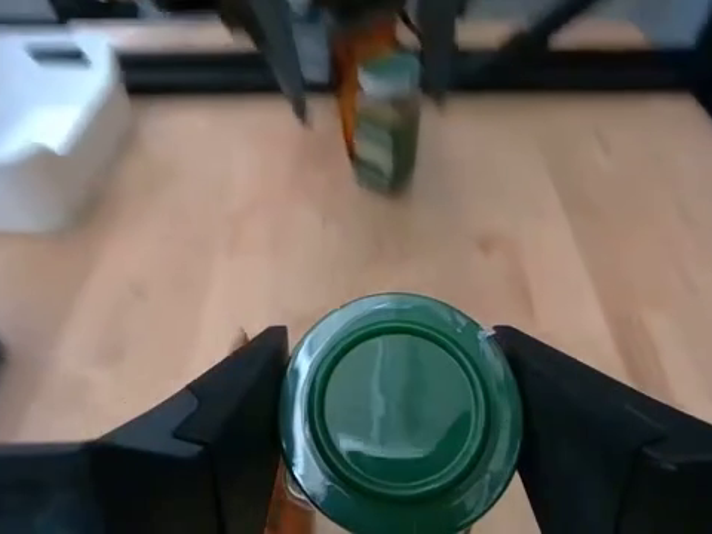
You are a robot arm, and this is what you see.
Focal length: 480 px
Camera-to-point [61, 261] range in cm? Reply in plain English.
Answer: I'd say 36.7cm.
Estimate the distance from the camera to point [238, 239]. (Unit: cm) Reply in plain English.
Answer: It's 38.3cm away.
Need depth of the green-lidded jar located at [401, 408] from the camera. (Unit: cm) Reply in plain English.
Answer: Around 8.1cm.
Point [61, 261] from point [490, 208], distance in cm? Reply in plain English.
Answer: I'd say 34.7cm.
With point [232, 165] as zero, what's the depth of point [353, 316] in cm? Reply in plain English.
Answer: Close to -35.2cm.
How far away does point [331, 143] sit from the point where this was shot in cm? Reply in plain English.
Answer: 46.4cm from the camera.
